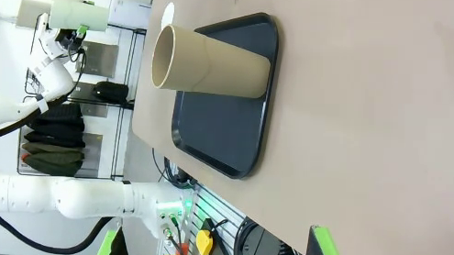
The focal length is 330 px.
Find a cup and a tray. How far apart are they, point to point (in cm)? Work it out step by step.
Cup: pixel (192, 61), depth ≈ 40.2 cm
Tray: pixel (218, 128), depth ≈ 59.7 cm
Offset in the image plane ≈ 8.4 cm
Depth offset = 59.7 - 40.2 = 19.5 cm
Total distance = √(offset in the image plane² + depth offset²) = √(8.4² + 19.5²) = 21.2 cm
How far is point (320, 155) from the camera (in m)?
0.380
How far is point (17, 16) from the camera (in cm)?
344.1
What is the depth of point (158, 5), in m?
1.015
